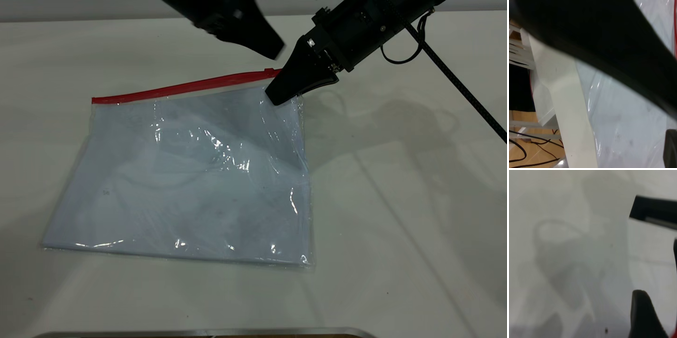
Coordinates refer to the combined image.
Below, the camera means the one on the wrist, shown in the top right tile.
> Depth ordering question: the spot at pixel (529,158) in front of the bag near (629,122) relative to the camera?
No
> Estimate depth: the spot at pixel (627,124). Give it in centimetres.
27.2
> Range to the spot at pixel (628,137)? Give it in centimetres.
26.8
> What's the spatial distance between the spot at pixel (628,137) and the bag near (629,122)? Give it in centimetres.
1.9
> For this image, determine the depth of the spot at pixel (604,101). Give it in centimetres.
30.9
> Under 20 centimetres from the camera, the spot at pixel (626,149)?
No
